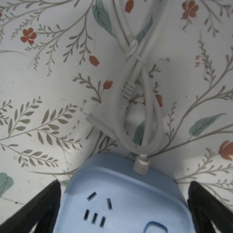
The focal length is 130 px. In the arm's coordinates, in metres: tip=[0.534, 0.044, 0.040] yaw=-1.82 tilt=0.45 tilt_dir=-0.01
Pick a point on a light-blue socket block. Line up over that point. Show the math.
Light-blue socket block: pixel (127, 191)
Going straight down, the gripper lands at: (123, 187)
Gap right in the image ≈ 0.003 m
Gap up in the image ≈ 0.001 m
Image right, in the arm's axes = (cos(yaw), sin(yaw)) = (cos(-1.82), sin(-1.82)) = (-0.247, -0.969)
Image up, in the arm's axes = (-sin(yaw), cos(yaw)) = (0.969, -0.247)
Move = gap right × image right + gap up × image up = 0.003 × (-0.247, -0.969) + 0.001 × (0.969, -0.247) = (0.000, -0.003) m
New position = tip + move = (0.534, 0.044) + (0.000, -0.003) = (0.534, 0.041) m
Distance to move = √(0.000² + (-0.003)²) = 0.003 m
Lined up already (within 0.02 m)? 0.003 < 0.02, so yes
